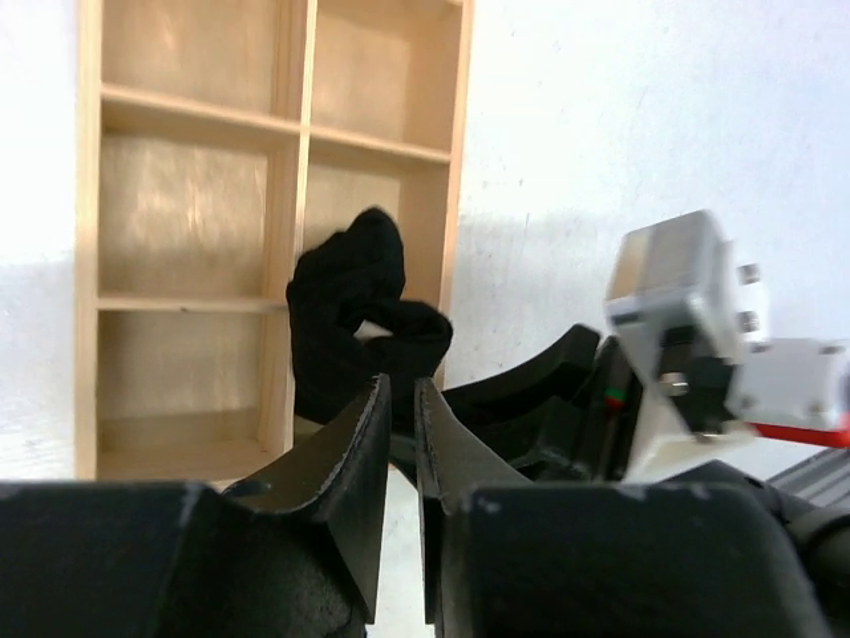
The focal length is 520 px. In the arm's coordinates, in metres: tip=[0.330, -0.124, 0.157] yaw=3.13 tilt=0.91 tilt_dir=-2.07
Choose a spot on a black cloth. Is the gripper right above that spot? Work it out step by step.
Black cloth: at (347, 285)
Going straight down, the gripper lands at: (315, 348)
Offset right in the picture ≈ 0.015 m
Offset up in the picture ≈ 0.025 m
Picture right, in the arm's axes = (cos(yaw), sin(yaw)) = (cos(3.13), sin(3.13)) = (-1.000, 0.012)
Picture up, in the arm's axes = (-sin(yaw), cos(yaw)) = (-0.012, -1.000)
Move = offset right × picture right + offset up × picture up = 0.015 × (-1.000, 0.012) + 0.025 × (-0.012, -1.000) = (-0.015, -0.025) m
Target = tip + move = (0.330, -0.124) + (-0.015, -0.025) = (0.315, -0.149) m
Distance to move = √((-0.015)² + (-0.025)²) = 0.029 m
Lined up (within 0.02 m)? 0.029 ≥ 0.02, so no
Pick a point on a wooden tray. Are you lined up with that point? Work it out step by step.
Wooden tray: at (243, 125)
Going straight down, the gripper lands at: (315, 348)
Offset right in the picture ≈ -0.021 m
Offset up in the picture ≈ 0.092 m
Picture right, in the arm's axes = (cos(yaw), sin(yaw)) = (cos(3.13), sin(3.13)) = (-1.000, 0.012)
Picture up, in the arm's axes = (-sin(yaw), cos(yaw)) = (-0.012, -1.000)
Move = offset right × picture right + offset up × picture up = -0.021 × (-1.000, 0.012) + 0.092 × (-0.012, -1.000) = (0.020, -0.092) m
Target = tip + move = (0.330, -0.124) + (0.020, -0.092) = (0.350, -0.216) m
Distance to move = √(0.020² + (-0.092)²) = 0.094 m
Lined up (within 0.02 m)? 0.094 ≥ 0.02, so no
